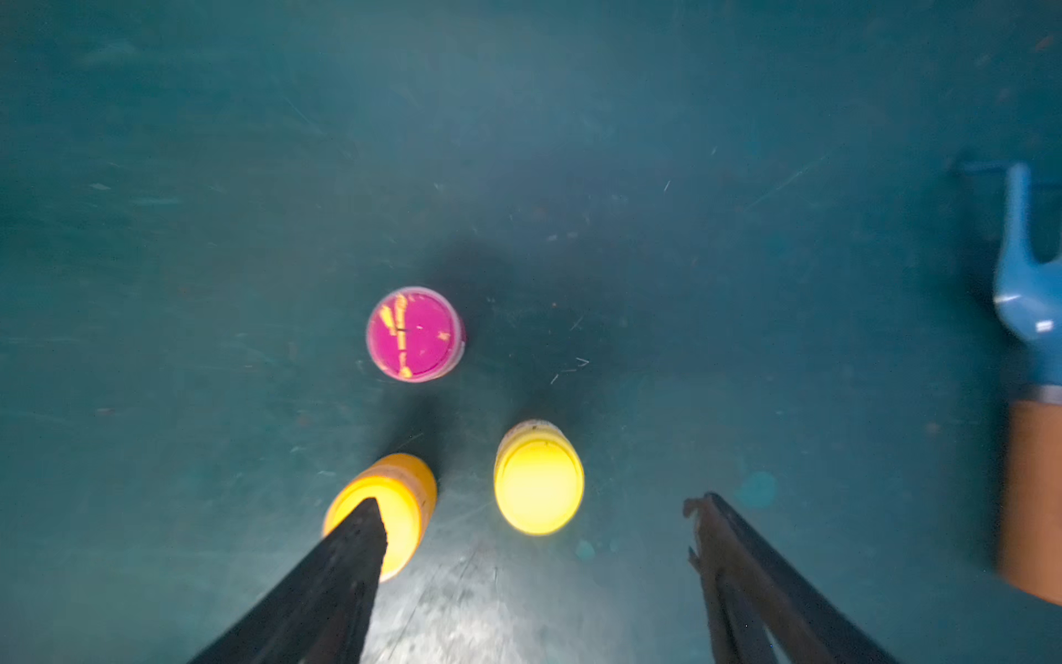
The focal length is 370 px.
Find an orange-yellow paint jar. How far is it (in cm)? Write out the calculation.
Pixel: (396, 480)
Endpoints: (352, 481), (422, 537)
Span in the image = √((422 - 352)² + (537 - 481)²) = 90 px
Physical span ≈ 3.1 cm
Depth = focal length × physical span / span in the image = 370 × 3.1 / 90 = 12.7 cm
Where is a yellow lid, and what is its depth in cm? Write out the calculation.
Pixel: (536, 468)
Endpoints: (497, 503), (580, 465)
Span in the image = √((580 - 497)² + (503 - 465)²) = 91 px
Physical span ≈ 3.4 cm
Depth = focal length × physical span / span in the image = 370 × 3.4 / 91 = 13.8 cm
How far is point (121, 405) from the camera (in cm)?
16.0
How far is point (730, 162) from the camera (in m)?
0.206
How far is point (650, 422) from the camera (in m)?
0.181
